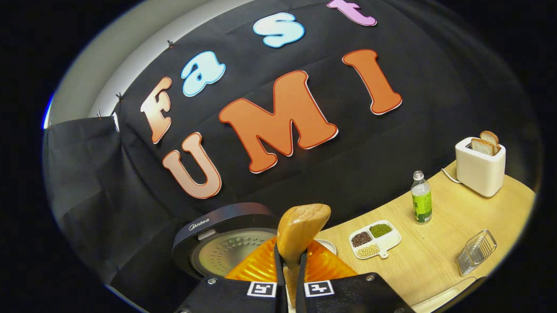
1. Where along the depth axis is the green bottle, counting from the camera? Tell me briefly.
Looks like 0.336 metres.
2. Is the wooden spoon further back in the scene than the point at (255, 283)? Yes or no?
yes
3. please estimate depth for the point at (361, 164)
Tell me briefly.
Close to 0.586 metres.
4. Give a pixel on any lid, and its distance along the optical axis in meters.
(226, 238), 0.203 metres
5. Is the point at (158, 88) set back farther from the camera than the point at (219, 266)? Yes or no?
yes
